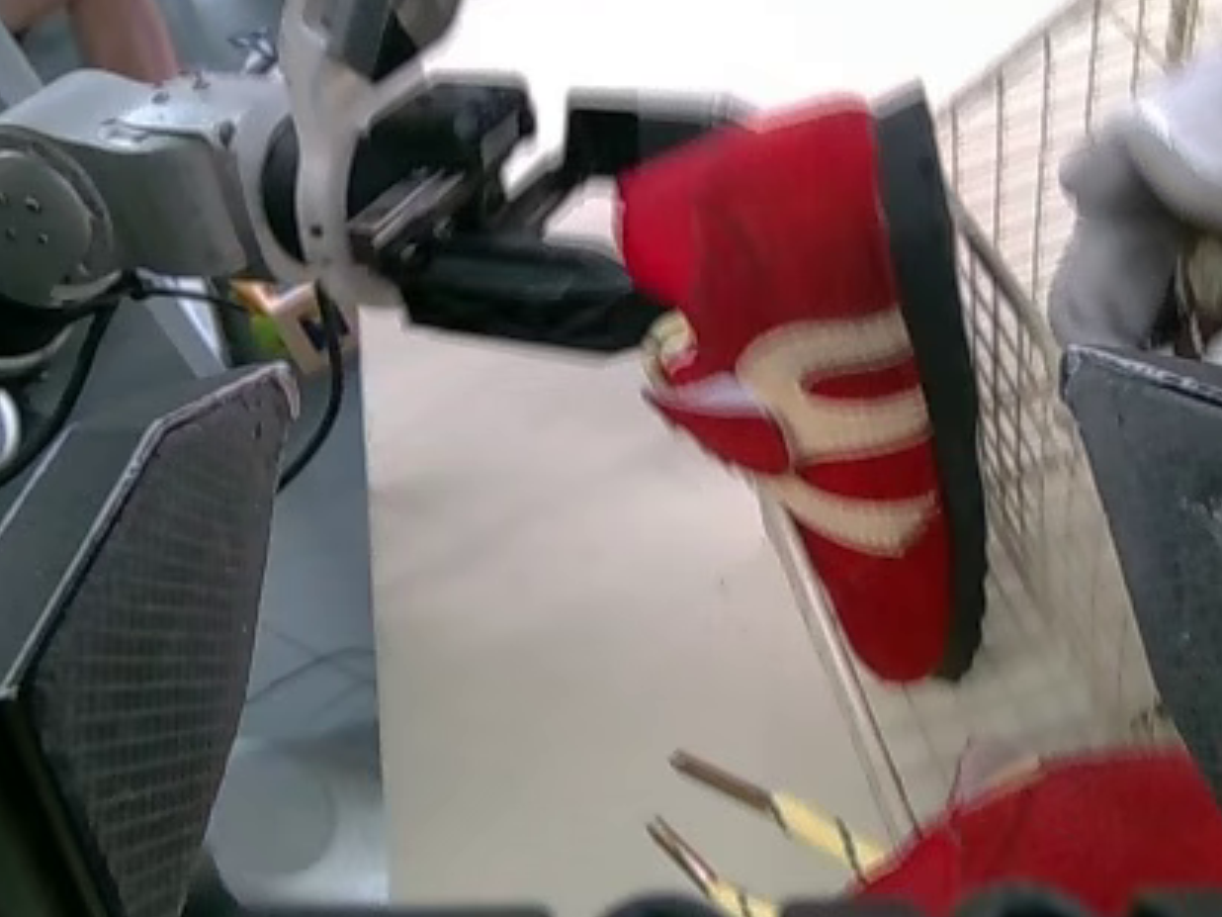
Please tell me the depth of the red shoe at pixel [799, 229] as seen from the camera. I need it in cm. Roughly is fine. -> 22cm
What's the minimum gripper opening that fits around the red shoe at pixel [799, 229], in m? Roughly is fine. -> 0.06m
